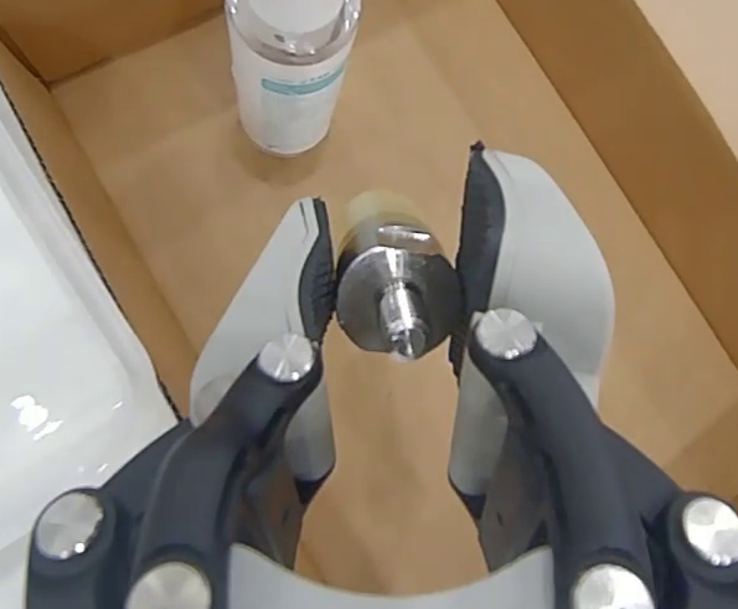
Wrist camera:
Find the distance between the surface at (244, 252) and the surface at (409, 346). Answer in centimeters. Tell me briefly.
It comes to 14.9 cm.

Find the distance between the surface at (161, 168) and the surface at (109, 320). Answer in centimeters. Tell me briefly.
It comes to 11.3 cm.

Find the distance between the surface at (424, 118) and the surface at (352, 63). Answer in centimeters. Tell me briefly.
It comes to 4.1 cm.

